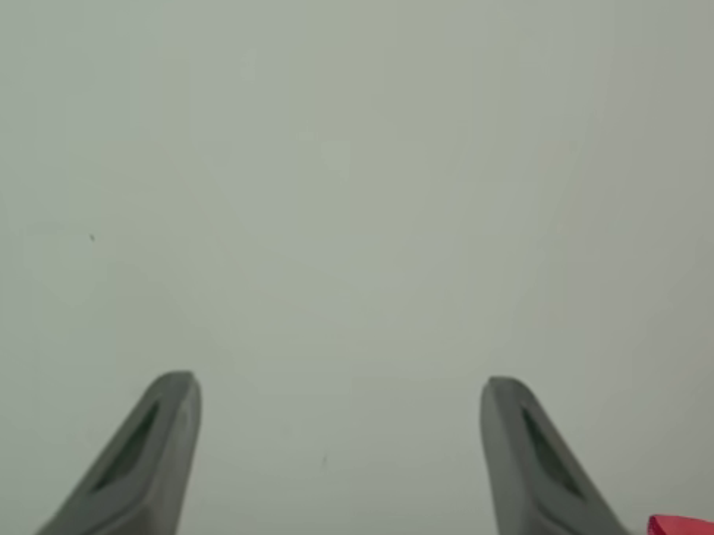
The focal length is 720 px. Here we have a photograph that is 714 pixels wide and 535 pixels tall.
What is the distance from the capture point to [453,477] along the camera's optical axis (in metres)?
0.65

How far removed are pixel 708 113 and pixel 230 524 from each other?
0.56 metres

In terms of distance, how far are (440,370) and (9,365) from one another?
408 mm

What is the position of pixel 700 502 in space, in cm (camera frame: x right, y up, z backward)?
(30.9, -21.0, -63.0)

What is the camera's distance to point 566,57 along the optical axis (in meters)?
0.61

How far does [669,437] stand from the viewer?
627mm

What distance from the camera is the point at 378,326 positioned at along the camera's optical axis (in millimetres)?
643

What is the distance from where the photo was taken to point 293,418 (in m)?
0.66

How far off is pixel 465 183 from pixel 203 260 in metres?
0.24

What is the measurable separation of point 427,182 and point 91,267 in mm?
313

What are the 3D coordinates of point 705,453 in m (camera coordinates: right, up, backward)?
(0.309, -0.165, -0.625)

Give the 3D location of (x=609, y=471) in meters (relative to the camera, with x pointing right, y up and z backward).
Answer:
(0.226, -0.183, -0.633)

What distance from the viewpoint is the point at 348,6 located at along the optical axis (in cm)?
62.4

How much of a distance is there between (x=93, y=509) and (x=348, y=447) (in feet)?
1.95

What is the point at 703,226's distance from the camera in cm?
60.9

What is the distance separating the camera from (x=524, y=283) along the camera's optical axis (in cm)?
62.8

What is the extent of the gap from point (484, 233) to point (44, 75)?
1.343 feet

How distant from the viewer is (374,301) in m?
0.64
